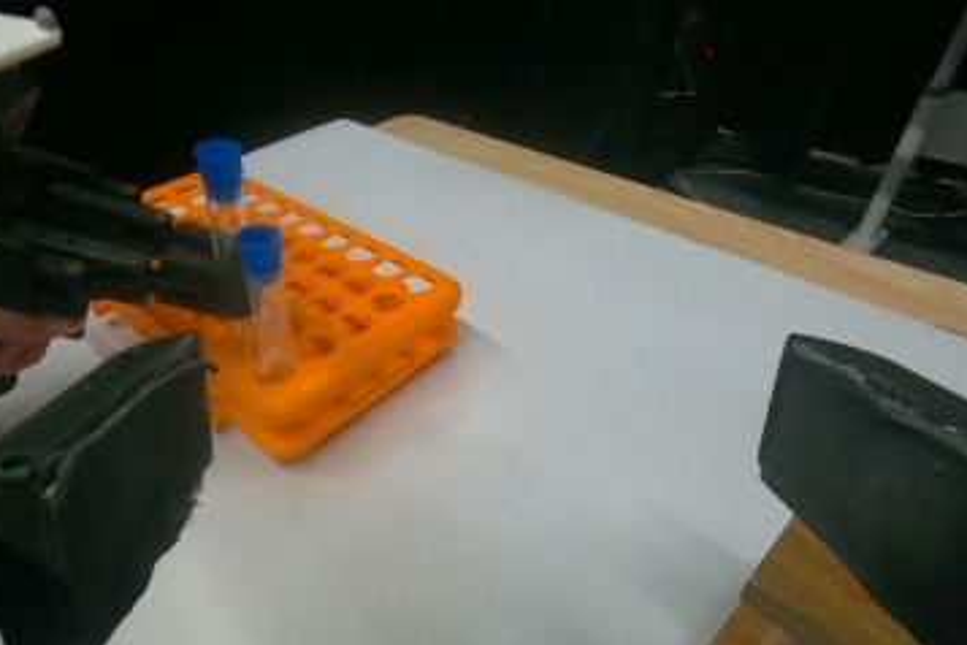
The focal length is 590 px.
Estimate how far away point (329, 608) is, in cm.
22.4
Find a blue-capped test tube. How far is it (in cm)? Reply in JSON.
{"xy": [258, 237], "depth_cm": 21.5}
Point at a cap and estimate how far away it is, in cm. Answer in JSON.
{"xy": [215, 153], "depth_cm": 20.9}
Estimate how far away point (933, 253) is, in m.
1.458
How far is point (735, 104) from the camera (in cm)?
187.5
